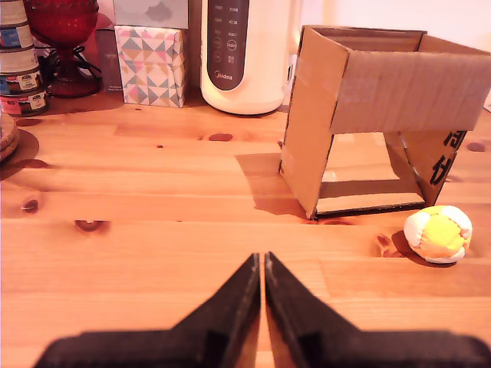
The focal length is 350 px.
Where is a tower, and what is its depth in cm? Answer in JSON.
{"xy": [383, 100], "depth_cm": 30.3}
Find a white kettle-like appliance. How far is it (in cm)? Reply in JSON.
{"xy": [245, 54], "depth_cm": 51.6}
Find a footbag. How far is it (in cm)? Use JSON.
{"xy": [437, 234], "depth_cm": 31.5}
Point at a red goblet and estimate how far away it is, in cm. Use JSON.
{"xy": [64, 31], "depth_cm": 51.8}
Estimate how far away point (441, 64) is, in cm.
29.2
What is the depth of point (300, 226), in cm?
36.3
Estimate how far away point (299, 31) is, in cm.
54.6
